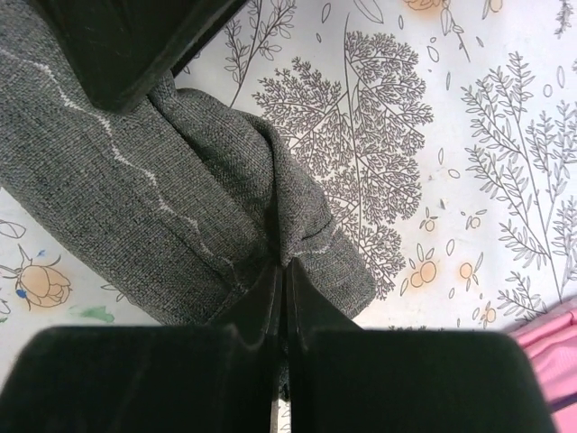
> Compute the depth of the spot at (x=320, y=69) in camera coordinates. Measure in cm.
15.7 cm
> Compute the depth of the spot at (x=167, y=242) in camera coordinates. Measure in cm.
13.2 cm
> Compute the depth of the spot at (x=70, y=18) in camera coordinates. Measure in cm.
8.9 cm
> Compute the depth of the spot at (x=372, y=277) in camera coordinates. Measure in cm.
17.0 cm
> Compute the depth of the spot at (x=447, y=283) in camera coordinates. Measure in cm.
19.0 cm
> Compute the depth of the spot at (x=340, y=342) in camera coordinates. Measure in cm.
3.3 cm
